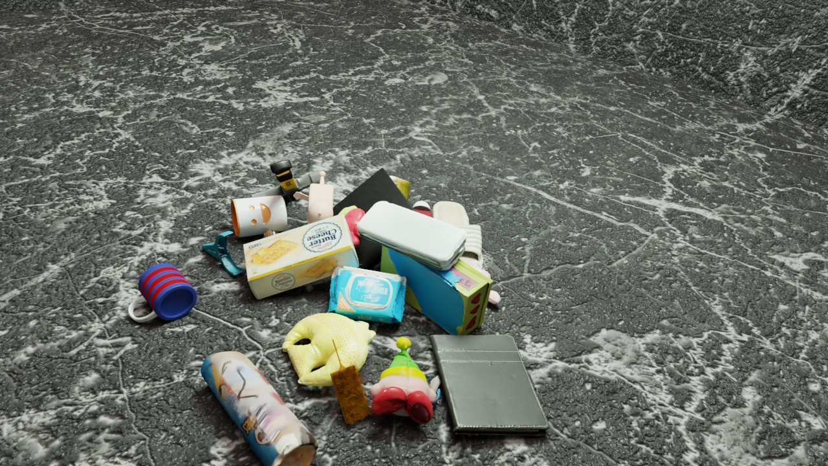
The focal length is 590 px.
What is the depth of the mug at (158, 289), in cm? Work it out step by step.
Edges: (130, 304), (195, 304)
Physical size parallel to the image plane ≈ 11.6 cm
Apparent size = 195 - 130 = 65 px
Distance from the camera = focal length · physical size / apparent size = 590 · 11.6 / 65 = 105.3 cm
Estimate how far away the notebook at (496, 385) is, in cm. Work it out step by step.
Edges: (430, 336), (547, 428)
Physical size parallel to the image plane ≈ 25.3 cm
Apparent size = √((547 - 430)² + (428 - 336)²) = 149 px
Distance from the camera = focal length · physical size / apparent size = 590 · 25.3 / 149 = 100.2 cm
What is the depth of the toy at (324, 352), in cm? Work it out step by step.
Edges: (281, 348), (368, 348)
Physical size parallel to the image plane ≈ 14.9 cm
Apparent size = 368 - 281 = 87 px
Distance from the camera = focal length · physical size / apparent size = 590 · 14.9 / 87 = 101.0 cm
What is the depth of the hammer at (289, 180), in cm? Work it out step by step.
Edges: (252, 196), (319, 176)
Physical size parallel to the image plane ≈ 14.9 cm
Apparent size = √((319 - 252)² + (196 - 176)²) = 70 px
Distance from the camera = focal length · physical size / apparent size = 590 · 14.9 / 70 = 125.6 cm
